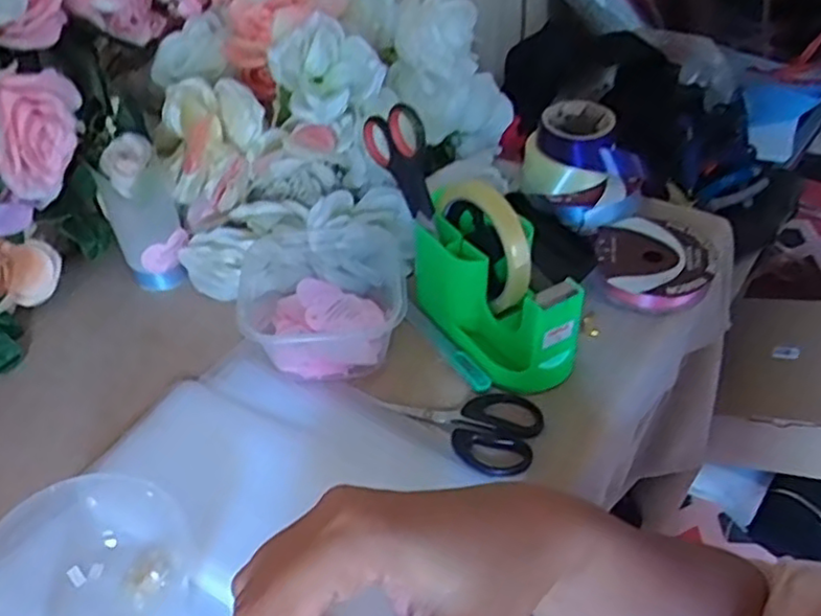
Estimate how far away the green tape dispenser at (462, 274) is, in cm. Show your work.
Edges: (417, 225), (567, 379)
True size: about 15.1 cm
Size in the image = sqrt((567 - 417)^2 + (379 - 225)^2) = 215 px
Focal length: about 690 px
Distance from the camera = focal length * true size / size in the image = 690 * 15.1 / 215 = 48.5 cm
